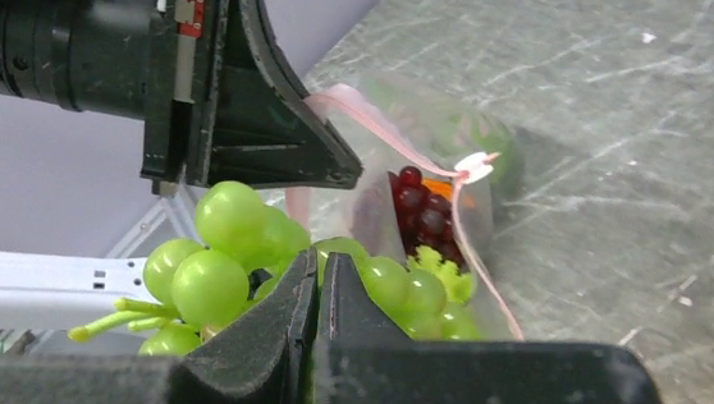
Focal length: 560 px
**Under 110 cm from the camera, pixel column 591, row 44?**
yes

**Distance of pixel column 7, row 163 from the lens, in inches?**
24.9 in

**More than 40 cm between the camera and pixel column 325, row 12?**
yes

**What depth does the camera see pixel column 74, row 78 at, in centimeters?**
22.1 cm

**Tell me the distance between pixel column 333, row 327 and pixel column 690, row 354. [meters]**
0.420 m

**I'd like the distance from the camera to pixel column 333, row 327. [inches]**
3.5 in

